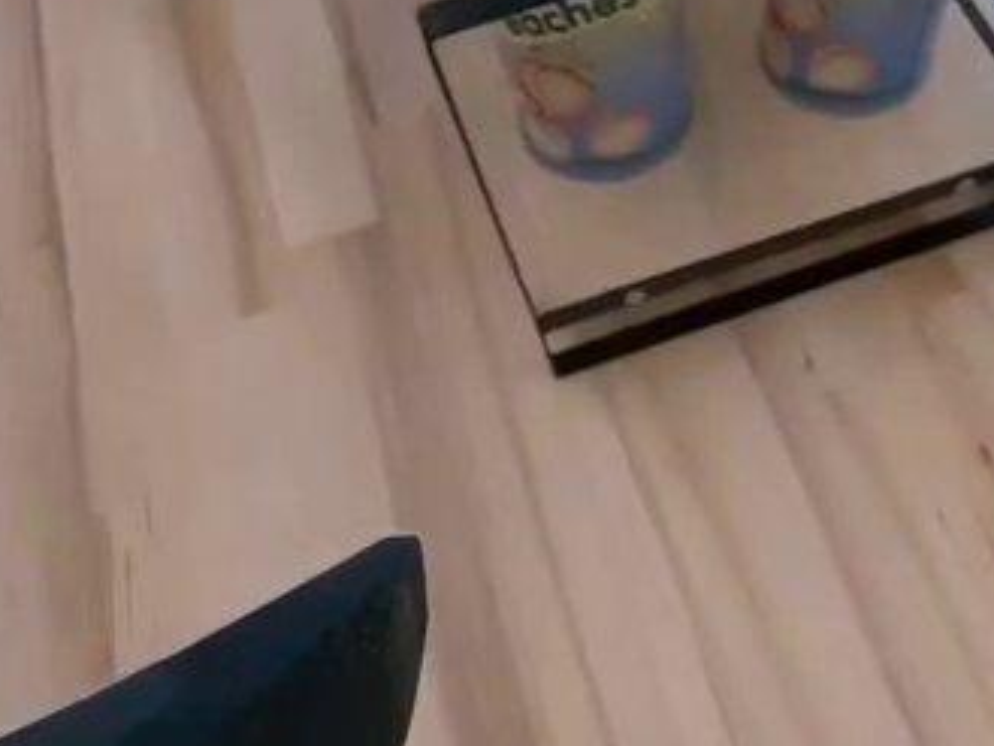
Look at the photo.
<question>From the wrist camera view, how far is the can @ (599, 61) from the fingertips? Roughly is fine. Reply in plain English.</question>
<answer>Something like 238 mm.</answer>
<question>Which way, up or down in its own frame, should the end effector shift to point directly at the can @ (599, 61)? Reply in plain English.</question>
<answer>You'd move up.</answer>
